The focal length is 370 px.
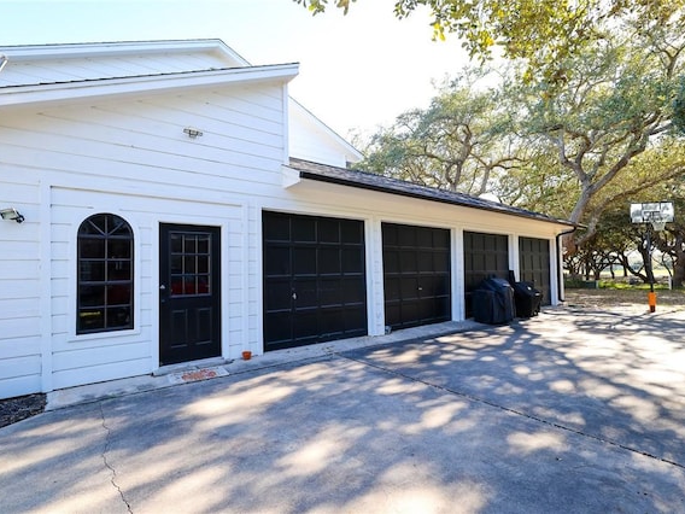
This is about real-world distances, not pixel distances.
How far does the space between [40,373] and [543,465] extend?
4808mm

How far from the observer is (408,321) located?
7654 mm

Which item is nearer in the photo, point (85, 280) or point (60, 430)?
point (60, 430)

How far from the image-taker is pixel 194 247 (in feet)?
16.2

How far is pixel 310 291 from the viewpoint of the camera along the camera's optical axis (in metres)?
6.12

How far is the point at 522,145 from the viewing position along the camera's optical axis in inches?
715

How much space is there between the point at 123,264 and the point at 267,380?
2242 mm

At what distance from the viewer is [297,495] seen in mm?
2214

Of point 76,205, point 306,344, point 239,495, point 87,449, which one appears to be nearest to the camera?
point 239,495

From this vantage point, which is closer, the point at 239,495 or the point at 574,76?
the point at 239,495

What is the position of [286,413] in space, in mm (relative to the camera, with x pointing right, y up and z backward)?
(-532, -1479, -3453)

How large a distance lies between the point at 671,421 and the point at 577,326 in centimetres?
529

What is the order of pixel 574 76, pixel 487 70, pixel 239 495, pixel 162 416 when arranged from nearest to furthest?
pixel 239 495 → pixel 162 416 → pixel 574 76 → pixel 487 70

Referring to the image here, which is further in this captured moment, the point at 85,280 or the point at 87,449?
the point at 85,280

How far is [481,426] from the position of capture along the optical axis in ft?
10.4

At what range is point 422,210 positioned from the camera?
25.7ft

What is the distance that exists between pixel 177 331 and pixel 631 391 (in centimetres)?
533

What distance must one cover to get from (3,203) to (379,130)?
17992mm

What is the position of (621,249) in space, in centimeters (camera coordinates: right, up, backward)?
(2069, 58, -2753)

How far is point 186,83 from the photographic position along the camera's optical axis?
476 centimetres

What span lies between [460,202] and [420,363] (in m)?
4.01

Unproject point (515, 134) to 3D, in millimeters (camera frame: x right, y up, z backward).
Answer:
(7700, 5452, -16439)

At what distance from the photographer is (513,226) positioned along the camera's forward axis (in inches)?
407
